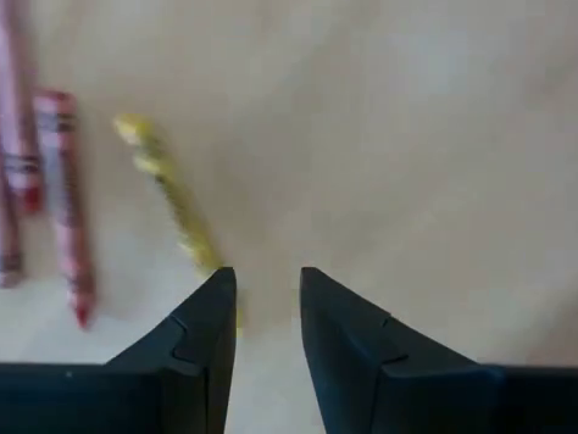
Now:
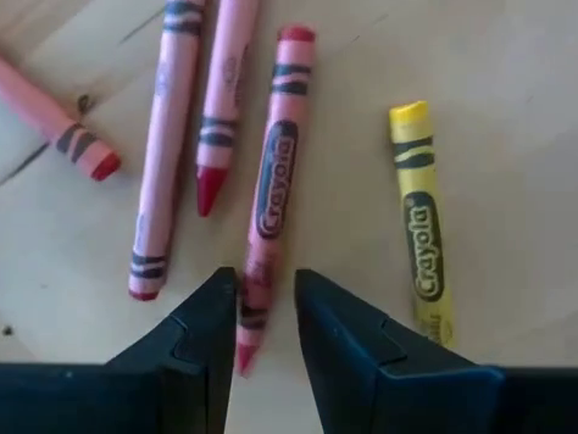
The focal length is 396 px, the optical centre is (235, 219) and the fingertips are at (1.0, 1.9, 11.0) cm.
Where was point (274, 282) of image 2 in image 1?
[88, 257]
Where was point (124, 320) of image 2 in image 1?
out of view
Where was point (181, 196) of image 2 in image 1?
[14, 212]
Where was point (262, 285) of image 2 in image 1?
[75, 260]
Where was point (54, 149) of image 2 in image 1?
out of view
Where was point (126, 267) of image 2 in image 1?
out of view
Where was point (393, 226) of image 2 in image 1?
[152, 201]
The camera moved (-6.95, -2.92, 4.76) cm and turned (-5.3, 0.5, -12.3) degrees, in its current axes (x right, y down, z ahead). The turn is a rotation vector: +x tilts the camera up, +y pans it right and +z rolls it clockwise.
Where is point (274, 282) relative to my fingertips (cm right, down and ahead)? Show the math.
Match in image 1: (88, 257)
Lens distortion: small
Corrected for the turn = (88, 257) rotated by (5.3, -0.5, 12.3) degrees = (83, 188)
Parallax in x = 83 - 274 = -191 px
Pixels from centre = 83 - 235 = -152 px
Depth = (focal length × move right - pixels from centre × move ahead) / parallax = (396 × (-6.95) - (-152) × 4.76) / (-191) = (-2752.2 - (-723.52)) / (-191) = -2028.68 / (-191) = 10.6 cm
Right of the camera = (x - centre x) × depth / focal length = (274 - 235) × 10.6 / 396 = 1.0 cm
Down from the camera = (y - centre y) × depth / focal length = (282 - 219) × 10.6 / 396 = 1.7 cm
Offset = (right, down, depth) - fingertips = (1.0, 1.7, 10.6) - (1.0, 1.9, 11.0) = (0.0, -0.2, -0.4) cm
Between the fingers? yes
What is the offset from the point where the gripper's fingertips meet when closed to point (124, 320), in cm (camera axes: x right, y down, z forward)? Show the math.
Match in image 1: out of view, so can't triangulate
Estimated depth ≈ 11.7 cm
Right of the camera = (x - centre x) × depth / focal length = (124 - 235) × 11.7 / 396 = -3.3 cm
Down from the camera = (y - centre y) × depth / focal length = (320 - 219) × 11.7 / 396 = 3.0 cm
Offset = (right, down, depth) - fingertips = (-3.3, 3.0, 11.7) - (1.0, 1.9, 11.0) = (-4.3, 1.1, 0.7) cm
Between the fingers? maybe
